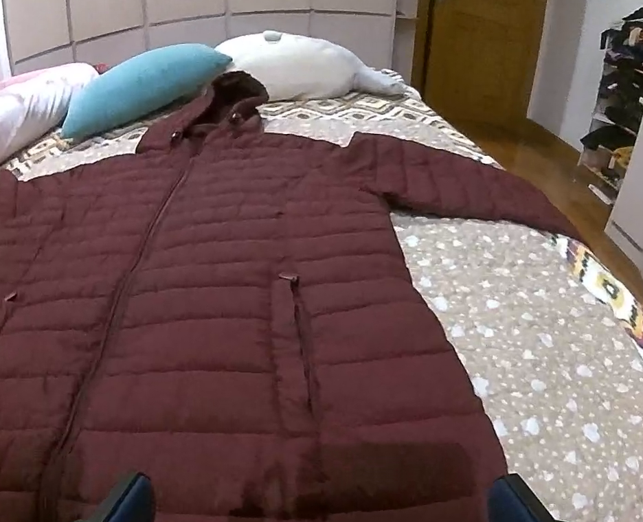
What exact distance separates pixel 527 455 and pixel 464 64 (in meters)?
2.996

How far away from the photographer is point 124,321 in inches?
11.90

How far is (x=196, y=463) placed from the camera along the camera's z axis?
0.203 meters

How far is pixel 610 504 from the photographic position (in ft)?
0.636

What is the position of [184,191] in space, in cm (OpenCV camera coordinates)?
(-16.4, -8.9, 49.3)

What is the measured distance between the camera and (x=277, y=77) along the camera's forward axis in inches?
36.78

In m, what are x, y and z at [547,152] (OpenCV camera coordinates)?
(1.513, -0.818, 2.533)

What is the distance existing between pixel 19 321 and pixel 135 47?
2081 mm

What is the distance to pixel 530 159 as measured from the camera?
93.48 inches

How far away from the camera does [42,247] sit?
405 millimetres

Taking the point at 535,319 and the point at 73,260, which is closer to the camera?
the point at 535,319

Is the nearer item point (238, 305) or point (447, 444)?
point (447, 444)

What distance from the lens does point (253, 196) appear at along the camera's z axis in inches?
18.38

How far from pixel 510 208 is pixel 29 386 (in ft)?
1.734

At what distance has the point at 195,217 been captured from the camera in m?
0.435

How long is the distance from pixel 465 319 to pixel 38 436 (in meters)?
0.332

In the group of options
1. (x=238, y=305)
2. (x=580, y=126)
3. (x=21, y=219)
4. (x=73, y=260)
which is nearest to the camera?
(x=238, y=305)

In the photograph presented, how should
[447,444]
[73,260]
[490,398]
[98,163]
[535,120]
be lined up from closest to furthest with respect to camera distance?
[447,444] → [490,398] → [73,260] → [98,163] → [535,120]

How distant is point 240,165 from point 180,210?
129mm

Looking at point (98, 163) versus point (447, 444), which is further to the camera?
point (98, 163)

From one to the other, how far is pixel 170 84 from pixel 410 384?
894 millimetres

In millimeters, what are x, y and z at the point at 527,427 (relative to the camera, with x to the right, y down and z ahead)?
(141, 106, 243)

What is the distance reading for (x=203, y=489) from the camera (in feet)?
0.625
